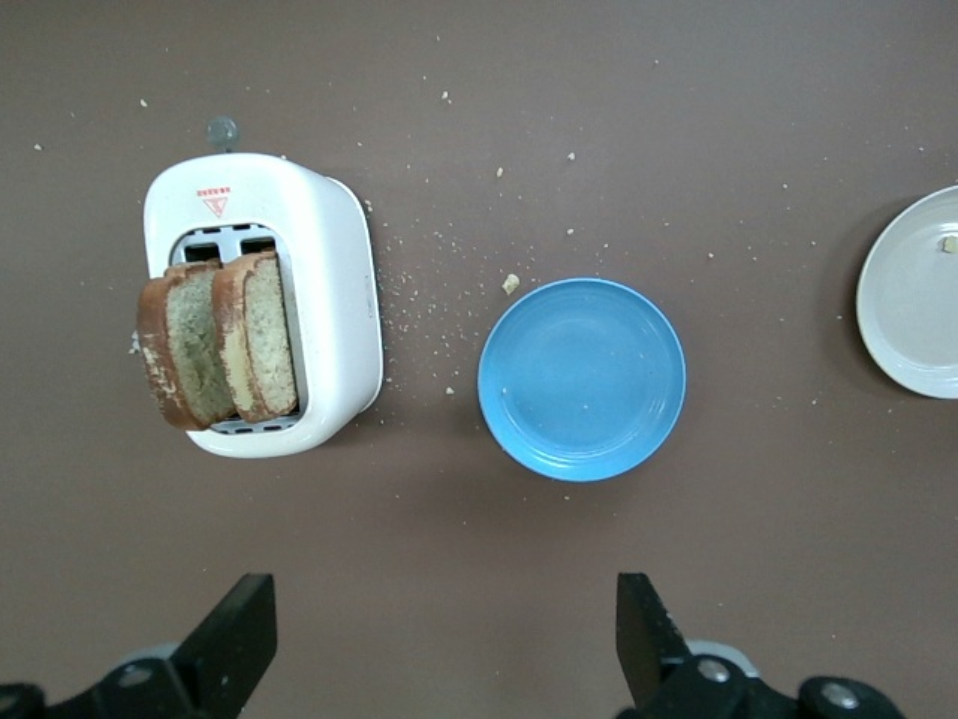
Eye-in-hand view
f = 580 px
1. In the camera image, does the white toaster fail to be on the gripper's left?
No
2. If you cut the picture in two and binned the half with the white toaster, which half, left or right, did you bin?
Left
